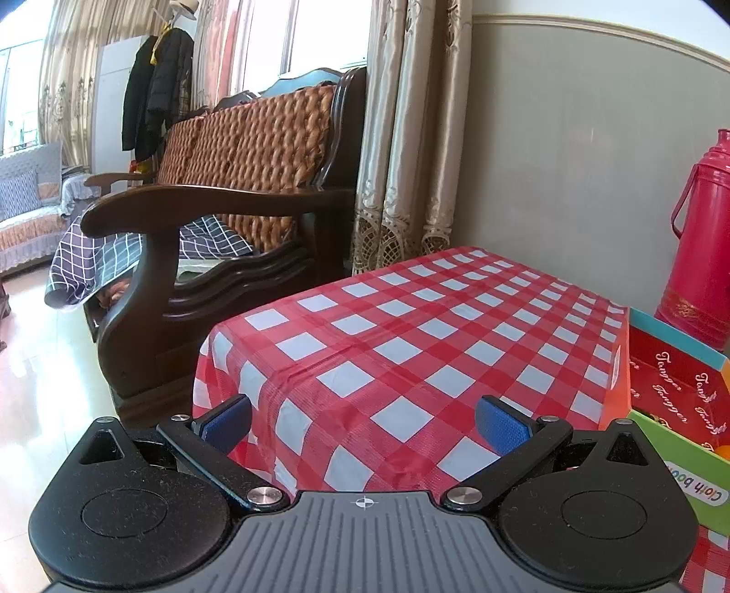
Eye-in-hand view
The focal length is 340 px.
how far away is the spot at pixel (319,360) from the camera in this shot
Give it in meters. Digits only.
0.269

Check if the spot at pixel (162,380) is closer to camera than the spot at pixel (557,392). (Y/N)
N

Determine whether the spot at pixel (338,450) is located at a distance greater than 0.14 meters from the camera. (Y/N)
Y

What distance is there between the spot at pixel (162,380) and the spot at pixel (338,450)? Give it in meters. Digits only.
0.530

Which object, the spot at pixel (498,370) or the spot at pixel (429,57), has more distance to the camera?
spot at pixel (429,57)

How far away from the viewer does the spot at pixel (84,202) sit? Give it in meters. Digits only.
1.443

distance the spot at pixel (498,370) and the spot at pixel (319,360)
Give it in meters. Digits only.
0.155

